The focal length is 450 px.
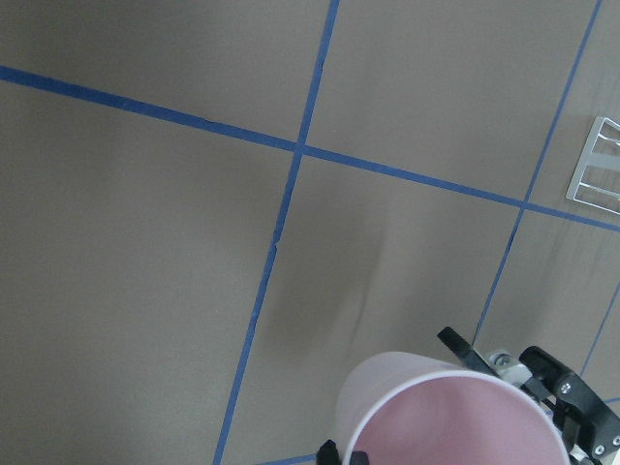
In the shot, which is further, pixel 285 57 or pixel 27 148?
pixel 285 57

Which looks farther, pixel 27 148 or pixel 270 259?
pixel 270 259

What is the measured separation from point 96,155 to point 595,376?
1065 mm

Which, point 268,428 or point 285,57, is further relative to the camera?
point 268,428

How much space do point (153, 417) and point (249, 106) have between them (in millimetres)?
330

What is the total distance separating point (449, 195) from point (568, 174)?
0.252 meters

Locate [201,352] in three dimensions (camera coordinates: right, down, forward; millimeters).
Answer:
(-114, 123, 473)

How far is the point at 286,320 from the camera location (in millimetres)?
515

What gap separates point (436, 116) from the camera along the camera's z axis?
53.1 cm

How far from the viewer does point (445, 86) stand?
20.61 inches

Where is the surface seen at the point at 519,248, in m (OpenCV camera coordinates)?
(0.322, 0.021, 0.695)

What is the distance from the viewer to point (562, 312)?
818mm

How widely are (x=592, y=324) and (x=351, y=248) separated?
650 mm

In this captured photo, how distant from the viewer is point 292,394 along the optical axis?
55.4 cm

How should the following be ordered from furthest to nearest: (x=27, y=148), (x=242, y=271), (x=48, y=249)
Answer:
(x=242, y=271), (x=48, y=249), (x=27, y=148)

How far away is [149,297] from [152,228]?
69 mm

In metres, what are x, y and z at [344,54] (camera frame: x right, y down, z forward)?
(0.034, -0.179, 0.448)

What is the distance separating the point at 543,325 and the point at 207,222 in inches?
25.83

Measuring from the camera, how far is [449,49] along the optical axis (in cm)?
51.0

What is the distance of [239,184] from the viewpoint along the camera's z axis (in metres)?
0.436

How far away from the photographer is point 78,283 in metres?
0.391

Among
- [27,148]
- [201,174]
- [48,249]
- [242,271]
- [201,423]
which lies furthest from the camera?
[201,423]

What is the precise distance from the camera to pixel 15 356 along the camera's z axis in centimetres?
38.3
